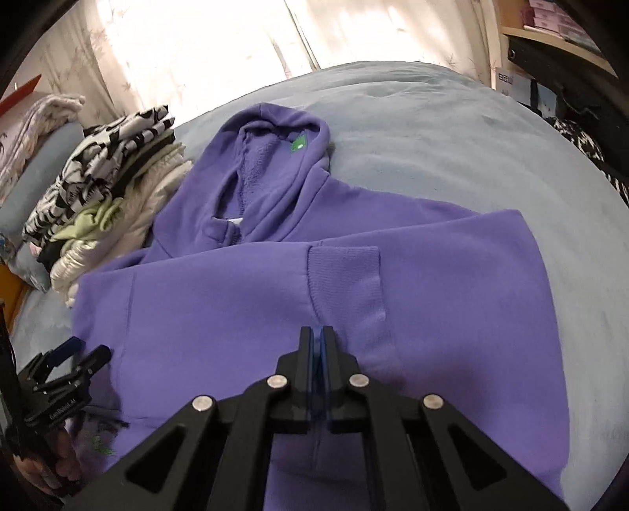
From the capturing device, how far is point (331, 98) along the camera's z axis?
17.42 inches

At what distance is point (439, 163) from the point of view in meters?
0.231

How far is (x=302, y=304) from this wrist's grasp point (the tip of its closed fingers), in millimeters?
30

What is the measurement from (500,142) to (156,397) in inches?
19.39

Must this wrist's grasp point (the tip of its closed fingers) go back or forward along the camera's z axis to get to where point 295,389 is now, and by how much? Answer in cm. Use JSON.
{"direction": "back", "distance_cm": 5.5}

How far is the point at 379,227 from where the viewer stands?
191 mm

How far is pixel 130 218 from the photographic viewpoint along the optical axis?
0.265 m

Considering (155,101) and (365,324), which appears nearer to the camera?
(365,324)

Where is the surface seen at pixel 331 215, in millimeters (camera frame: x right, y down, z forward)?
(15, -49, 208)

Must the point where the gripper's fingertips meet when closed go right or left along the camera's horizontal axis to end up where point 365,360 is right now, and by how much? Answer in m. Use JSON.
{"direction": "right", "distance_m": 0.028}

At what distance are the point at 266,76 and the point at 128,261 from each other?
3.502 feet

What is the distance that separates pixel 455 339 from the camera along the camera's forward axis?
0.402 ft

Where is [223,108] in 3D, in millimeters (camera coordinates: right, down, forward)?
(-363, -645, 747)

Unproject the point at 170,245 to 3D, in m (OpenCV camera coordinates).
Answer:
(-0.169, -0.030, 0.243)

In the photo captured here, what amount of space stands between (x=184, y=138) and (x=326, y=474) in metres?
0.878

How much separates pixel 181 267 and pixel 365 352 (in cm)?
17.2

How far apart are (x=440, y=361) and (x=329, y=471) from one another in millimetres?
87

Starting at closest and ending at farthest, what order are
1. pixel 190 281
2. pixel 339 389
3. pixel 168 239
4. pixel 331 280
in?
1. pixel 339 389
2. pixel 331 280
3. pixel 190 281
4. pixel 168 239

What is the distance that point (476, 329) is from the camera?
0.396 ft

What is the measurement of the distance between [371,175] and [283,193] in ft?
0.318

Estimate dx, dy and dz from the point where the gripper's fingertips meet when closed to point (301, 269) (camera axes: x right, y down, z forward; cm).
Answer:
(-1.0, -3.8, 3.7)

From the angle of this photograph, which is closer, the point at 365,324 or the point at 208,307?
the point at 365,324

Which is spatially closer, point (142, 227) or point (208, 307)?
point (208, 307)

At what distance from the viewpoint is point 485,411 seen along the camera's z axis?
91 millimetres

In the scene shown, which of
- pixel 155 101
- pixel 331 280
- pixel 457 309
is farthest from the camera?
pixel 155 101

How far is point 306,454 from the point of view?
0.100 meters

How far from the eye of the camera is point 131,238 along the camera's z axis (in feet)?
0.885
